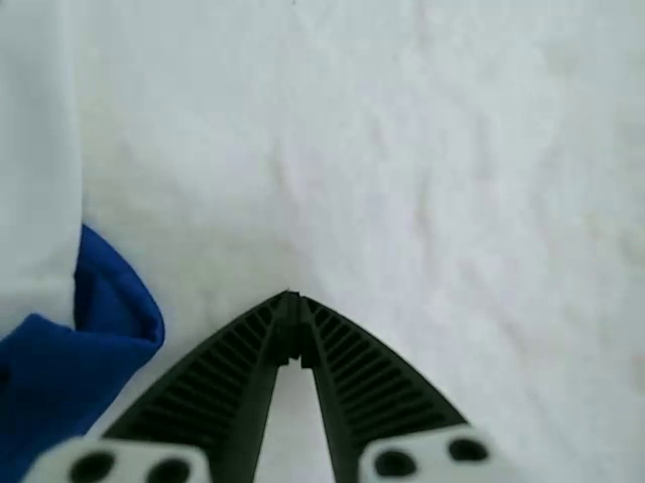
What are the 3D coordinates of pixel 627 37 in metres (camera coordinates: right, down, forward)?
(0.076, -0.051, 0.113)

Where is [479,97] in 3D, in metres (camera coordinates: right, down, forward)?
(0.040, -0.037, 0.115)

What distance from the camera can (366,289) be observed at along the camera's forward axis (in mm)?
122

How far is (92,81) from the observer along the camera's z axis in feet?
0.385

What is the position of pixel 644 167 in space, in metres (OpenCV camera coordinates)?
(0.082, -0.019, 0.117)

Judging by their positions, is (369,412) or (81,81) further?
(81,81)

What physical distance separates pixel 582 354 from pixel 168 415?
0.106 m

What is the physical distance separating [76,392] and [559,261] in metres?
0.127

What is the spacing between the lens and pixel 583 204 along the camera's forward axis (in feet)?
0.388

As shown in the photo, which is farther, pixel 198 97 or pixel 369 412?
pixel 198 97

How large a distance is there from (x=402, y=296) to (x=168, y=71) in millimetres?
84

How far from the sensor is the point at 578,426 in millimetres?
126

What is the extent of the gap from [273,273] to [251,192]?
2.2 centimetres

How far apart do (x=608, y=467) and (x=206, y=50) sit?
0.514ft

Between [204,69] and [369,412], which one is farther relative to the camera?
[204,69]

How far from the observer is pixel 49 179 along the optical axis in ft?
0.368

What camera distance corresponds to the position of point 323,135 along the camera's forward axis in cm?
11.7

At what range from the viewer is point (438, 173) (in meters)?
0.118

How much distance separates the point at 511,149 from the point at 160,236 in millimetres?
94

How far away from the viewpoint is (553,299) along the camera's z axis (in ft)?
0.398

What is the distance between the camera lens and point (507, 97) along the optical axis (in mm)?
115
